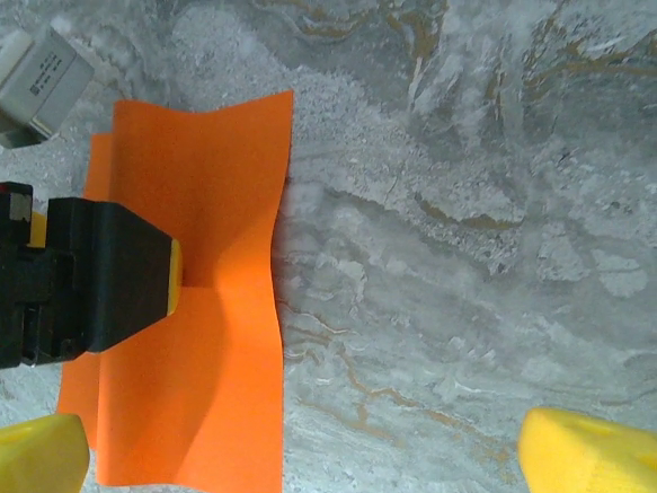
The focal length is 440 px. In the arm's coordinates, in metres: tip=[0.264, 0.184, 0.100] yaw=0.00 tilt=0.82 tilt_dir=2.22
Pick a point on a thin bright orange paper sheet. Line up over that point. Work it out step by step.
Thin bright orange paper sheet: at (178, 406)
Spot straight below the gripper: (427, 393)
Gap right in the picture ≈ -0.130 m
Gap up in the picture ≈ -0.011 m
Picture right, in the arm's axes = (cos(yaw), sin(yaw)) = (cos(0.00), sin(0.00)) = (1.000, 0.000)
Picture up, in the arm's axes = (-sin(yaw), cos(yaw)) = (0.000, 1.000)
Move = gap right * picture right + gap up * picture up = -0.130 * (1.000, 0.000) + (-0.011) * (0.000, 1.000) = (-0.130, -0.011) m
New position = tip + move = (0.264, 0.184) + (-0.130, -0.011) = (0.134, 0.173) m
Length of the move = sqrt((-0.130)^2 + (-0.011)^2) = 0.130 m
Lined up already (within 0.02 m)? 0.130 >= 0.02, so no
